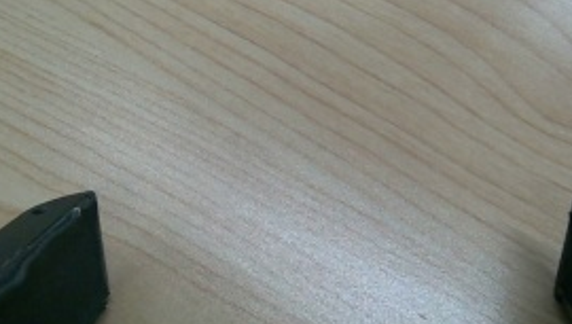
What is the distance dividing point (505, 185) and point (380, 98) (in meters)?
0.036

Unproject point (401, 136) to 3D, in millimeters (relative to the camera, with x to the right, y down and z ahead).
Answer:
(28, -6, 112)

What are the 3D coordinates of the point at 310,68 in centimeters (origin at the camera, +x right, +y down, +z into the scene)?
(0.6, -2.4, 12.2)

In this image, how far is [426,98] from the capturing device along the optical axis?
0.387ft

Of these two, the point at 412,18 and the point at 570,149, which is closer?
the point at 570,149

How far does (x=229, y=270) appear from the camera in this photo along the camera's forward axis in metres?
0.096

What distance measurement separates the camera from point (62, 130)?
0.114 meters

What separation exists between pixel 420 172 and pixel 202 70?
62 mm

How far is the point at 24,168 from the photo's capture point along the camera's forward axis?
0.357ft

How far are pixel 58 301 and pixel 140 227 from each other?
3.4 cm

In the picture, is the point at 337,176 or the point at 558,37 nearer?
the point at 337,176

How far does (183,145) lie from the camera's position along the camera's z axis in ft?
0.365

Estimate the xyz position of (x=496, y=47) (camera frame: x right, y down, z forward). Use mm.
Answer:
(58, -31, 126)

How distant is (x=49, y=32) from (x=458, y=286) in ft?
0.408

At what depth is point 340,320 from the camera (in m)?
0.091

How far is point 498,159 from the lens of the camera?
0.358 ft

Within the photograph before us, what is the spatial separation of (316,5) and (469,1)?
0.044m

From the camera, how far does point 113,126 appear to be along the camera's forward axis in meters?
0.114

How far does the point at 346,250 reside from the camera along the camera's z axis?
0.098m

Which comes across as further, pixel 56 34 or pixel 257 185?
pixel 56 34
